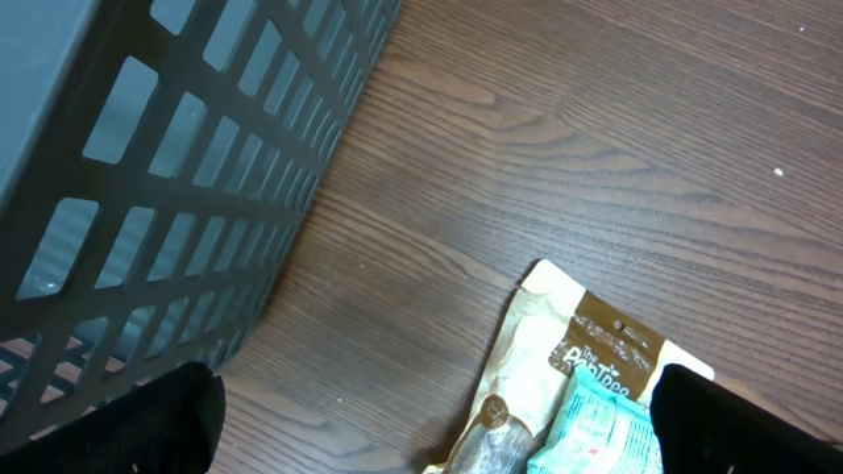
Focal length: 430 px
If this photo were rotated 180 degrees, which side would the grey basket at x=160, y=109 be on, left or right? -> Right
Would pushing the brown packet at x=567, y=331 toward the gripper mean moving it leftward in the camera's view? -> Yes
